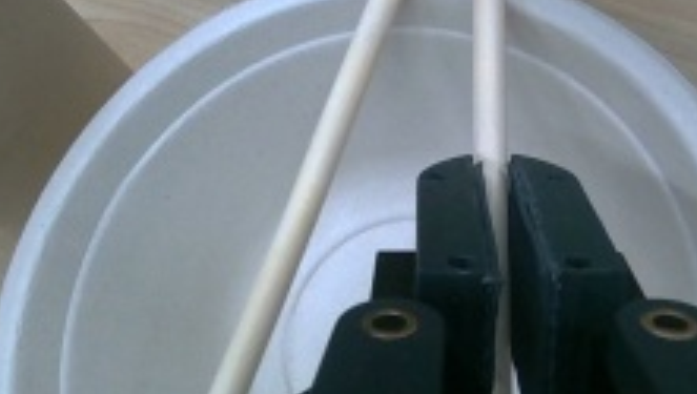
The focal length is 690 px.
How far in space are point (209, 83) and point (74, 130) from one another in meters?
0.041

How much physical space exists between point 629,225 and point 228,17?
8.8 centimetres

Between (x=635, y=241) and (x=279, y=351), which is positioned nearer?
(x=635, y=241)

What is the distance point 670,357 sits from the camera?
6.1cm

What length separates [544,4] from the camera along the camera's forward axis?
0.108m

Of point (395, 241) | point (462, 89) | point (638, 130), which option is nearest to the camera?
point (638, 130)

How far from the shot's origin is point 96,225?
0.143 metres

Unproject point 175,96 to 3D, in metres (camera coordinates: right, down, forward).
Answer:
(-0.034, -0.021, 0.143)

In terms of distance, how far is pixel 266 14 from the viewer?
13.7 cm

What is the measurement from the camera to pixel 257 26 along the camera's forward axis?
138mm

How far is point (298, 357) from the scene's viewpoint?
0.523 ft

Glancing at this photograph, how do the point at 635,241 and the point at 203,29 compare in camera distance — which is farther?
the point at 203,29

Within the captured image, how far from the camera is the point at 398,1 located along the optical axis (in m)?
0.115

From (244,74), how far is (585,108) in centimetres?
6.9

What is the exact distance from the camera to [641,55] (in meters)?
0.109

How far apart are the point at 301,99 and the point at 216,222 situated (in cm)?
3.4

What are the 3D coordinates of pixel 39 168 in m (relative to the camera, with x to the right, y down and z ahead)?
(-0.067, -0.007, 0.160)

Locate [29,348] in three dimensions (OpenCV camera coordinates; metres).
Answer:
(-0.058, 0.028, 0.135)

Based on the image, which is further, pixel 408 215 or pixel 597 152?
pixel 408 215

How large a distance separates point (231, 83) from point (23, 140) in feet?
0.153

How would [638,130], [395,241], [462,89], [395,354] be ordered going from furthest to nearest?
[395,241]
[462,89]
[638,130]
[395,354]

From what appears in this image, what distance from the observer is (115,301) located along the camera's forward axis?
146 mm
